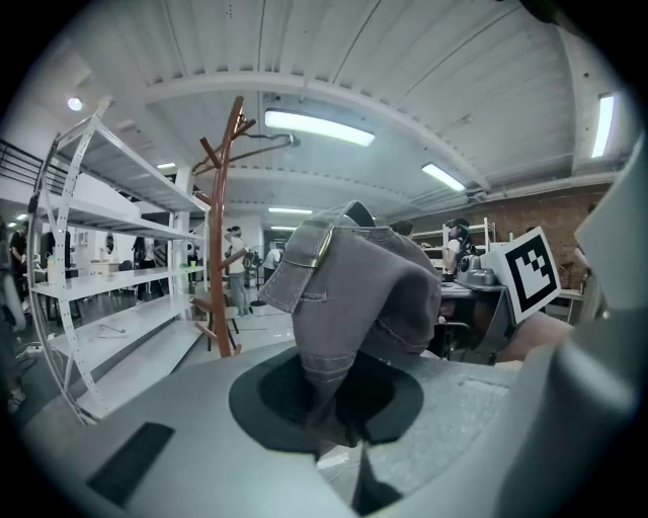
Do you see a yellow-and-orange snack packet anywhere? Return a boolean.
False
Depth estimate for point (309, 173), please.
2.99 meters
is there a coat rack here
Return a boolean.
True
